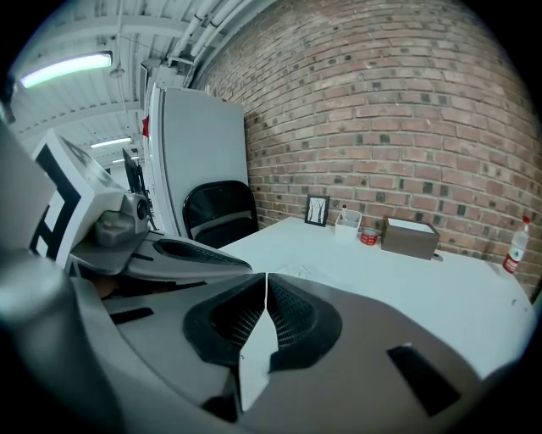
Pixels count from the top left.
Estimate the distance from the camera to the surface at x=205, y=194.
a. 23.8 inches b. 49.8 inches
a.
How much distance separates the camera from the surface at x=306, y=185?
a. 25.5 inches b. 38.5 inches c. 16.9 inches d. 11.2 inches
a.
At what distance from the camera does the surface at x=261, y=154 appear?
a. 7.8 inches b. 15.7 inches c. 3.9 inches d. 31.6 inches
d.
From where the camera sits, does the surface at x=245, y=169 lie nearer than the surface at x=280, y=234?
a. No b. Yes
a.
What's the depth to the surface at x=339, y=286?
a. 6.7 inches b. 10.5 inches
b.
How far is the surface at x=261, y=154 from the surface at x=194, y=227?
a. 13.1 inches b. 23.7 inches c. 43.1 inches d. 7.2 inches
b.
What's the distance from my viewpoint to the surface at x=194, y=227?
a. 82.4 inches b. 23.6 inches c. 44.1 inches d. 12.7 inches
b.
